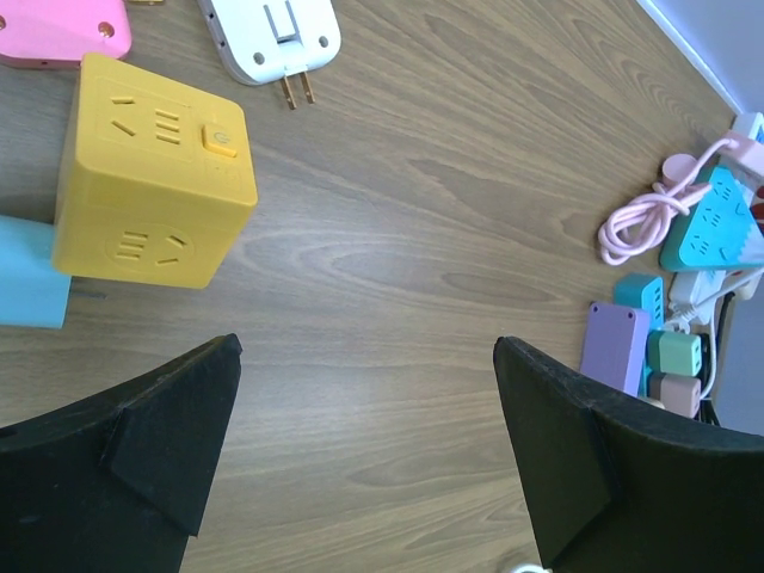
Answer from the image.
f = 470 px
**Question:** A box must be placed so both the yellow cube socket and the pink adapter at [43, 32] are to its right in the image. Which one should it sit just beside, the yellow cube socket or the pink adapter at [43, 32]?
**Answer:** the pink adapter

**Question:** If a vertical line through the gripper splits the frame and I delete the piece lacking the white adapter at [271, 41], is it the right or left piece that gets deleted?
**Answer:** right

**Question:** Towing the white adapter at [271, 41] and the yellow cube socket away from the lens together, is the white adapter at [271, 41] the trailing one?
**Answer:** no

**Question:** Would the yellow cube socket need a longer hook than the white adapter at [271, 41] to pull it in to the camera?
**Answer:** no

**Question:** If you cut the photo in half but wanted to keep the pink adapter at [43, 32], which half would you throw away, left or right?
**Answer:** right

